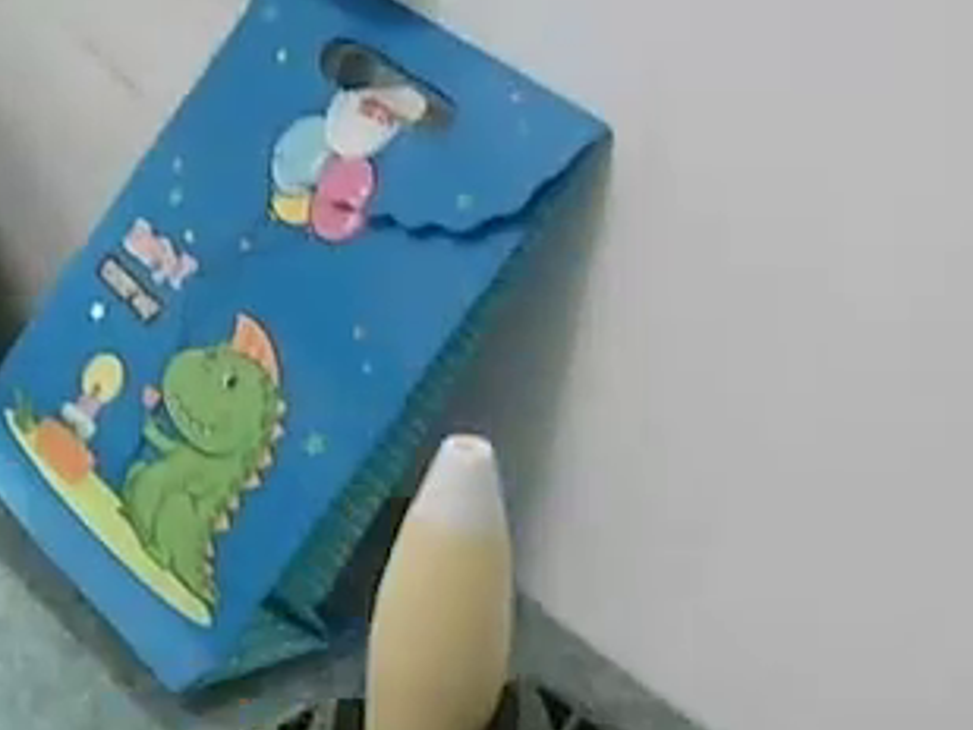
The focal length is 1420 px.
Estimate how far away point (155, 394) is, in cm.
57.6
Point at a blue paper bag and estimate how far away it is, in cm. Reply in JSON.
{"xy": [209, 413], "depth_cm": 56.0}
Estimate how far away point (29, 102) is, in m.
0.788
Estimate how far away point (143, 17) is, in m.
0.697
